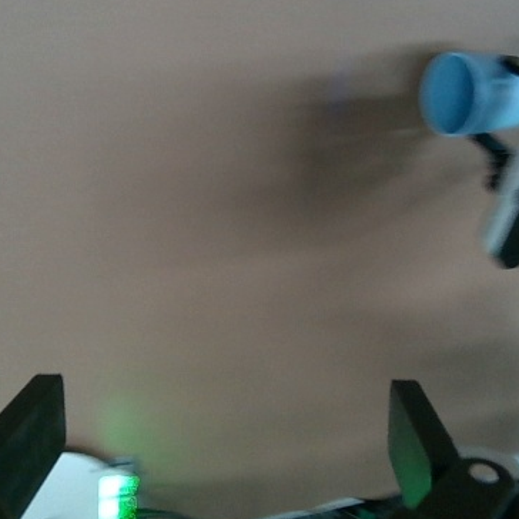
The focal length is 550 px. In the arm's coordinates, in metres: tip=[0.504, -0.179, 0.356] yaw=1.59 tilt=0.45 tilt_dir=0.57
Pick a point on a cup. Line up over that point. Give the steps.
Cup: at (471, 93)
Going straight down, the gripper lands at: (145, 91)
Error right in the picture ≈ 0.282 m
Error up in the picture ≈ -0.010 m
Picture right, in the arm's axes = (cos(yaw), sin(yaw)) = (cos(1.59), sin(1.59)) = (-0.019, 1.000)
Picture up, in the arm's axes = (-sin(yaw), cos(yaw)) = (-1.000, -0.019)
Move = error right · picture right + error up · picture up = 0.282 · (-0.019, 1.000) + (-0.010) · (-1.000, -0.019) = (0.005, 0.282) m
Goal = tip + move = (0.504, -0.179) + (0.005, 0.282) = (0.509, 0.103) m
Length of the move = √(0.005² + 0.282²) = 0.282 m
Lined up to begin with (within 0.02 m)? 0.282 ≥ 0.02, so no
